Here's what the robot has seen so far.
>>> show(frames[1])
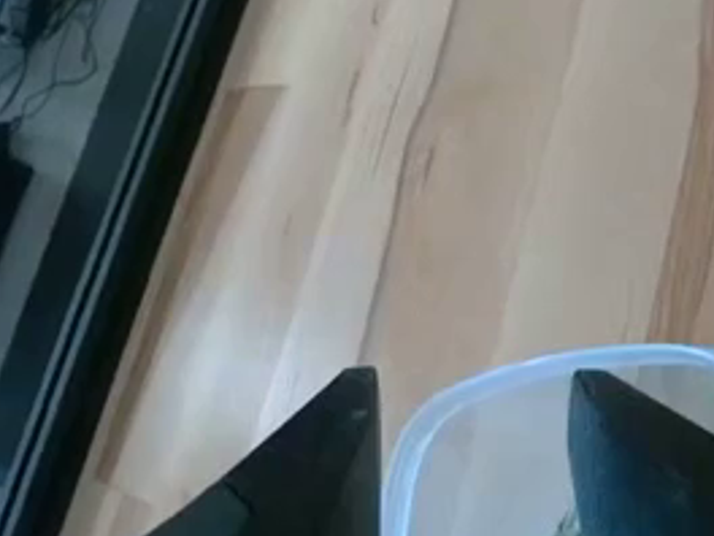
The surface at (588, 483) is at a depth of 10 centimetres.
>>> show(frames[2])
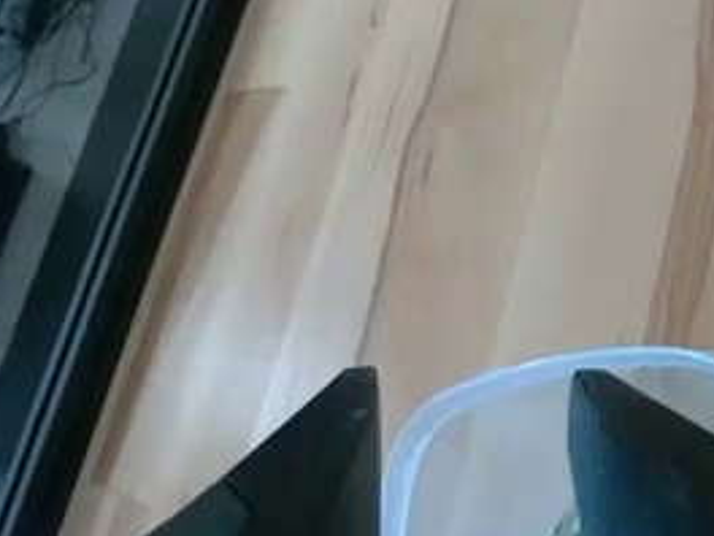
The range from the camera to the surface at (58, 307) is 221 centimetres.
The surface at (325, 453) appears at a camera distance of 8 centimetres.
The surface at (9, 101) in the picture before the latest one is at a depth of 288 centimetres.
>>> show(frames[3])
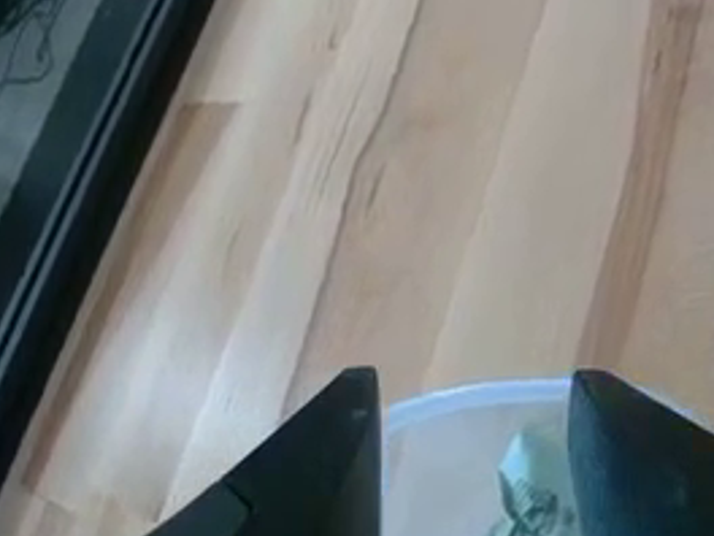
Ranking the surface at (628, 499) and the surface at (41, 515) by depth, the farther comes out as the surface at (41, 515).
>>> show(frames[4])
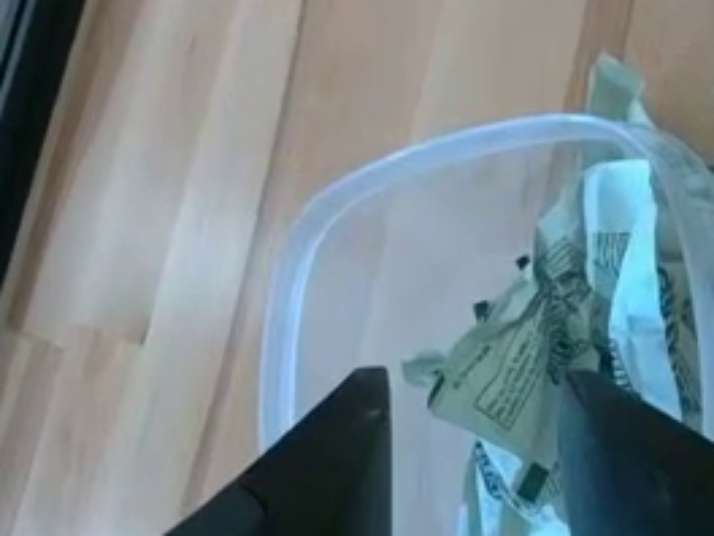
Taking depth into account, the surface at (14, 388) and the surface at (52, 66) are 13 centimetres apart.
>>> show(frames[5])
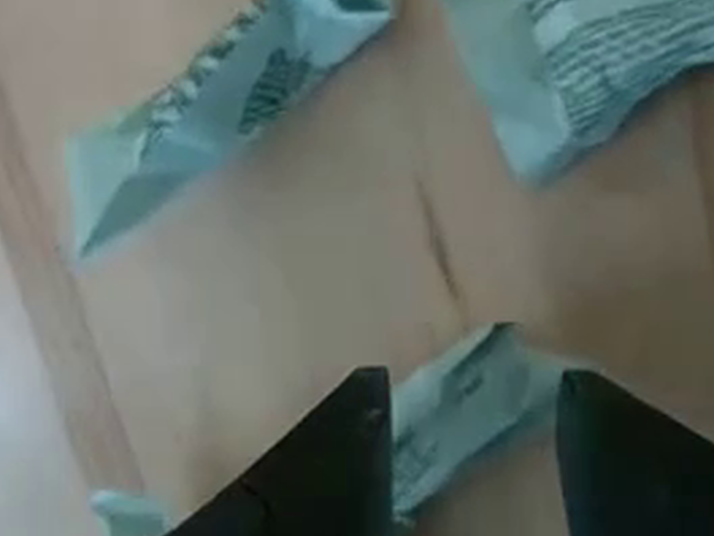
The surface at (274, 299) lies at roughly 13 centimetres from the camera.
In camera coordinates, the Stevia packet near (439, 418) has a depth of 12 centimetres.
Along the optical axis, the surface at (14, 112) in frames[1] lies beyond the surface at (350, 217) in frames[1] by 253 centimetres.
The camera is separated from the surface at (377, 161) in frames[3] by 30 centimetres.
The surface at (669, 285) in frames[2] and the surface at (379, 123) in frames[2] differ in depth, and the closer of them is the surface at (669, 285) in frames[2].
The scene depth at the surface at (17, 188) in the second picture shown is 258 centimetres.
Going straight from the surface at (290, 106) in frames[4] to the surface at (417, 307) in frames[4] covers 8 centimetres.
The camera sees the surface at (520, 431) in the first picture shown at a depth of 23 centimetres.
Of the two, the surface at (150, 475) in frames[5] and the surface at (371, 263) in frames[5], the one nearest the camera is the surface at (371, 263) in frames[5].
